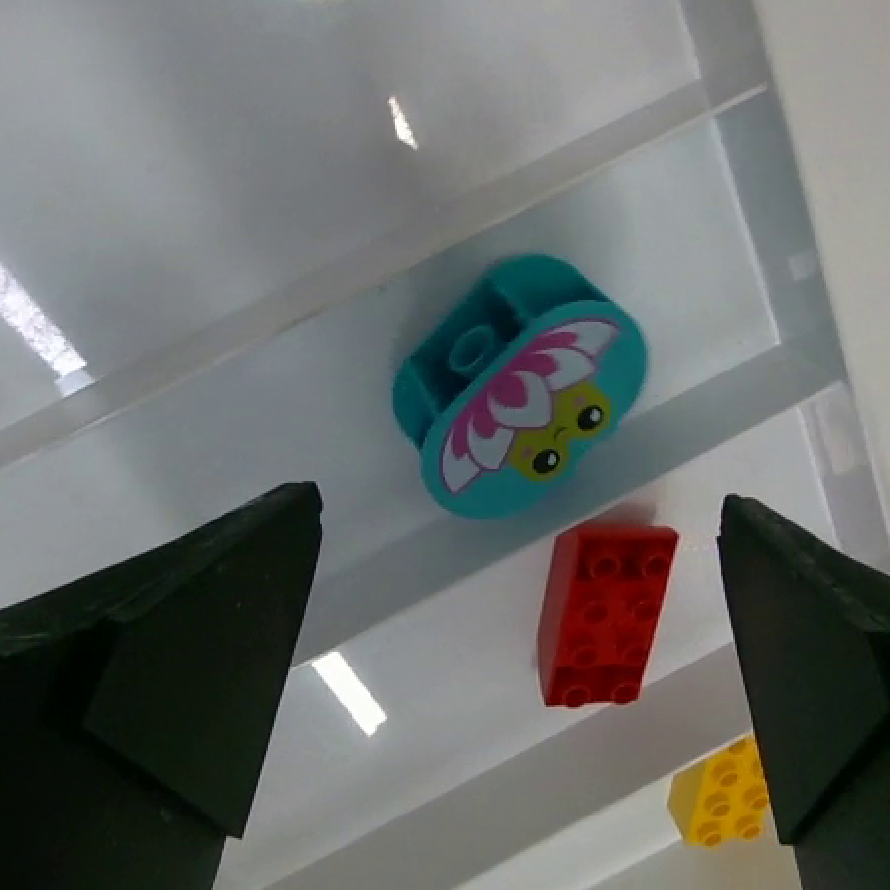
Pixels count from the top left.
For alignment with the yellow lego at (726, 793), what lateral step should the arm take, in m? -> 0.073 metres right.
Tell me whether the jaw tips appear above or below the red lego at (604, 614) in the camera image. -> Above.
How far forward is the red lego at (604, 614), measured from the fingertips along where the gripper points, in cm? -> 2.1 centimetres.
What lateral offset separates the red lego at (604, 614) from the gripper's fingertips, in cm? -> 2.3 centimetres right.
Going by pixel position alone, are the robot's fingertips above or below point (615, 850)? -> Above.
